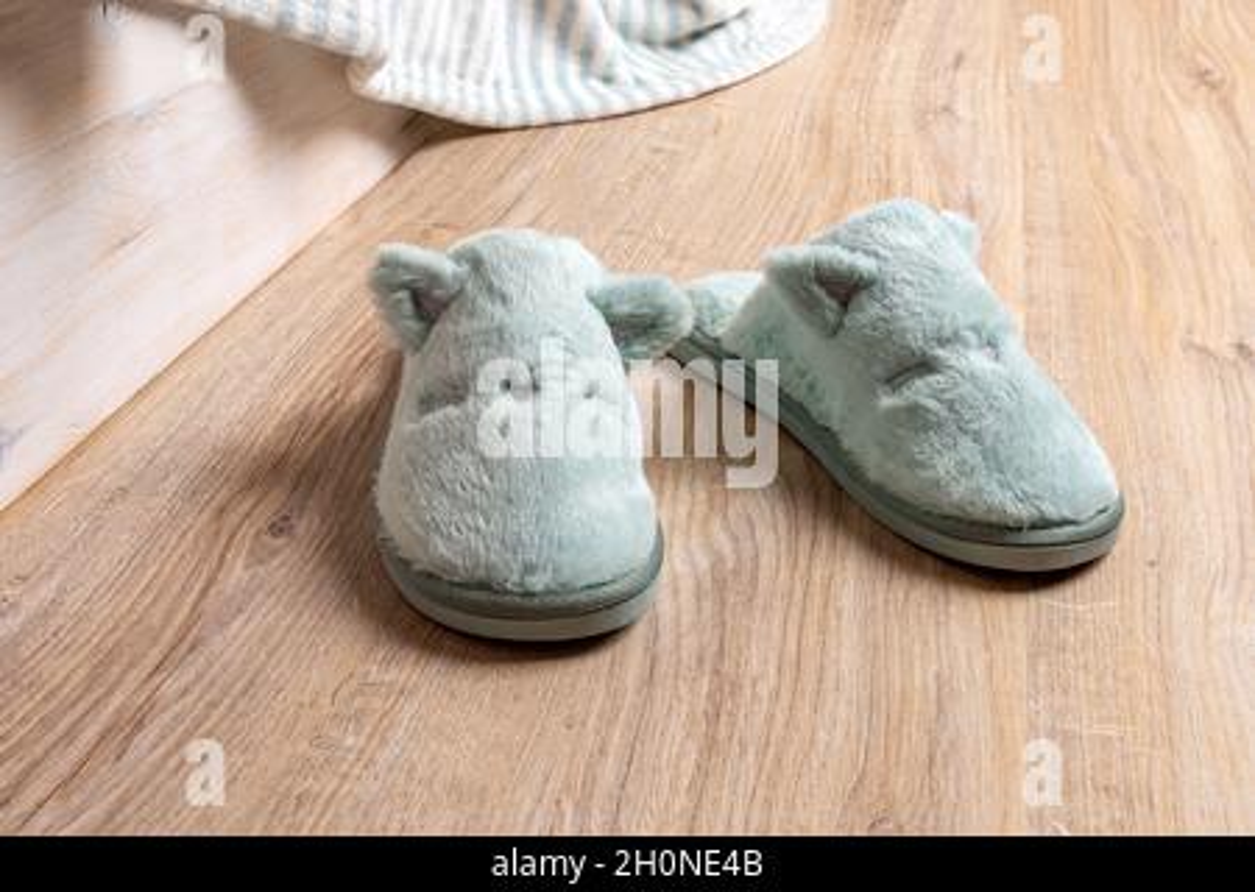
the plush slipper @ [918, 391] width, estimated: 0.090 meters
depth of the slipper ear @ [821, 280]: 0.978 meters
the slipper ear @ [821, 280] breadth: 0.040 meters
